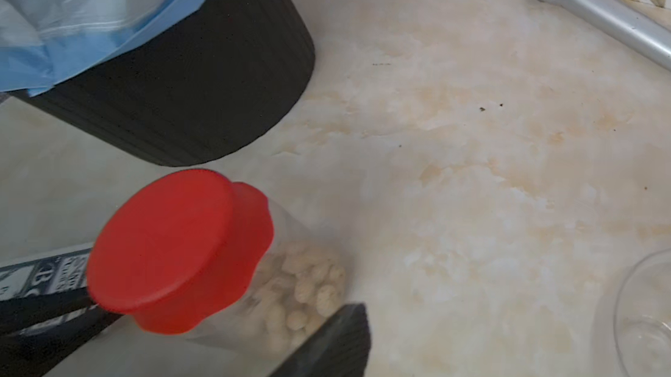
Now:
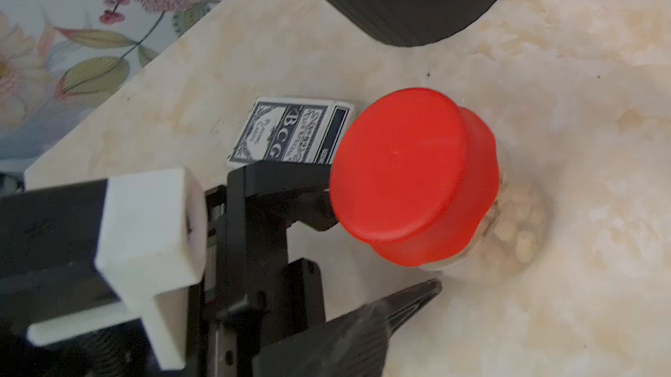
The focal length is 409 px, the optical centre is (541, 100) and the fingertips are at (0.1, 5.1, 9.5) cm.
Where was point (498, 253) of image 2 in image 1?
[299, 316]
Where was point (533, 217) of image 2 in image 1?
[332, 273]
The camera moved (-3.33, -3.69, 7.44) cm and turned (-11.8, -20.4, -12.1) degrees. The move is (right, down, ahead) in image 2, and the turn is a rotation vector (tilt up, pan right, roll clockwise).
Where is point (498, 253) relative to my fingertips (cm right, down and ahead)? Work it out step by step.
Same point in image 1: (299, 316)
Lens distortion: small
Without the rotation = (299, 316) rotated by (11.8, 20.4, 12.1) degrees = (453, 167)
Parallax in y = 167 - 253 = -86 px
Pixels from centre = 167 - 100 = 67 px
Depth = (focal length * move down - pixels from centre * move ahead) / parallax = (409 * (-3.69) - 67 * 7.44) / (-86) = (-1509.21 - 498.48) / (-86) = -2007.69 / (-86) = 23.3 cm
Right of the camera ~ -2.5 cm
Down from the camera ~ 8.2 cm
From the fingertips = (right, down, depth) - fingertips = (-2.5, 8.2, 23.3) - (0.1, 5.1, 9.5) = (-2.6, 3.1, 13.8) cm
Between the fingers? no
